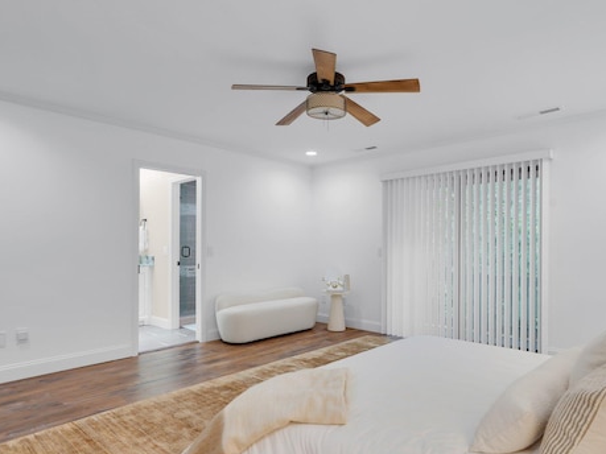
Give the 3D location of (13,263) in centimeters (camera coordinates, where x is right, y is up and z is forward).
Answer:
(-266, -34, 384)

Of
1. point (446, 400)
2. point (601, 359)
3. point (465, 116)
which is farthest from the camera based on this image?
point (465, 116)

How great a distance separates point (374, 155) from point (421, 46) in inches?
122

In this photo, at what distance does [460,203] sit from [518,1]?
2931 mm

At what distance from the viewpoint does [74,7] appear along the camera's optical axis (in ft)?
7.82

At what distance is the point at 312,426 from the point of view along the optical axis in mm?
1601

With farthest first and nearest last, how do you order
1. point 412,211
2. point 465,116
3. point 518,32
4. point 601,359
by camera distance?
1. point 412,211
2. point 465,116
3. point 518,32
4. point 601,359

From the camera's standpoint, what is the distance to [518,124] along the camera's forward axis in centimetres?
425

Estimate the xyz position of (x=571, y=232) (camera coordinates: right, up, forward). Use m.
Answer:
(2.82, -0.06, 4.01)

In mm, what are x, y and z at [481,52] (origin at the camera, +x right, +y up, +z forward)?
(1249, 1217, 2746)

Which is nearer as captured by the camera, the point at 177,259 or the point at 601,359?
the point at 601,359

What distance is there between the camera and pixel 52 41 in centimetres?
279

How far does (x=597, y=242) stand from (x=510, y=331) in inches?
51.7

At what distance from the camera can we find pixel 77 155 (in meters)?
4.22

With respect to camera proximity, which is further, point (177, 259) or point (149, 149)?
point (177, 259)

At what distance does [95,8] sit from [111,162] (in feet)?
7.62

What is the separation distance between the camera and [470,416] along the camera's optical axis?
159 centimetres

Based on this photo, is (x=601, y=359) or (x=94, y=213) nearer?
(x=601, y=359)

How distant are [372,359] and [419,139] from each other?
3262mm

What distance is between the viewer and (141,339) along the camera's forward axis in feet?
17.8

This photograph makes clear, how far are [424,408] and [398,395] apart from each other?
19 centimetres

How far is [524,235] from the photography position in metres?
4.28

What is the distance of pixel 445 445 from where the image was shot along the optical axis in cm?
136
